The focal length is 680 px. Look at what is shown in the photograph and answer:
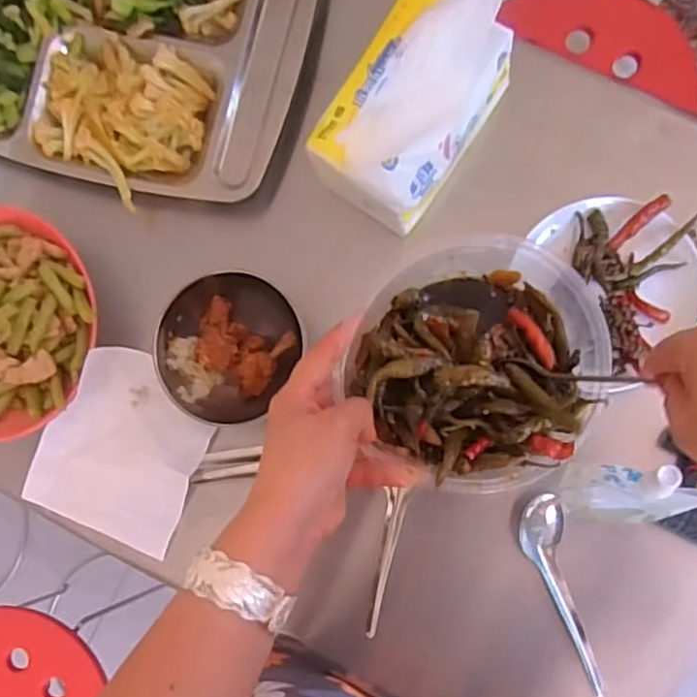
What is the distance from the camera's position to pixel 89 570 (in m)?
1.30

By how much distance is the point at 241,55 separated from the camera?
0.62m

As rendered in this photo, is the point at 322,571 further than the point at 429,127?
Yes

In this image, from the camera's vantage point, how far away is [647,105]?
602mm

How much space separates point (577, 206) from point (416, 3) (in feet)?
0.63

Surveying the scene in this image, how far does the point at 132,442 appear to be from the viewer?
1.951 ft

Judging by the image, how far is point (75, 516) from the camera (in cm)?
58.6

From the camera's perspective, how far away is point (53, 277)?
0.58 metres

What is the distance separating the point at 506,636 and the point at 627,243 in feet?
1.20

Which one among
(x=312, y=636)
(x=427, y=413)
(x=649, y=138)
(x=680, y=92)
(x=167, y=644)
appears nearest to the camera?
(x=167, y=644)

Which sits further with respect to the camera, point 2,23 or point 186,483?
point 2,23

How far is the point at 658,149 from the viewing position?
602mm

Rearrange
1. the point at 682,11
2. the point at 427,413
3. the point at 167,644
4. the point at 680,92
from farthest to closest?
1. the point at 682,11
2. the point at 680,92
3. the point at 427,413
4. the point at 167,644

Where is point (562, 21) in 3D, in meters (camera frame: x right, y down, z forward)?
(0.258, -0.381, 0.924)

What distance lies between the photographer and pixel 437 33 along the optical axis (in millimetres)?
529

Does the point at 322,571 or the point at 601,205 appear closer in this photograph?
the point at 601,205

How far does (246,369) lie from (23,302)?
19.6 centimetres

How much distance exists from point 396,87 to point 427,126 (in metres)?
0.03

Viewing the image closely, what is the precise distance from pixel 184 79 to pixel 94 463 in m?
0.34

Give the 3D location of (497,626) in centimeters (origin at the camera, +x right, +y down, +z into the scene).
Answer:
(14.6, 27.5, 62.6)

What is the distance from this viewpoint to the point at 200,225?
0.65 meters

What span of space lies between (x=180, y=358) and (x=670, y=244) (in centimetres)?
40.0

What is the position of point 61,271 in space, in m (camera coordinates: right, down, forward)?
(-0.240, -0.058, 0.579)
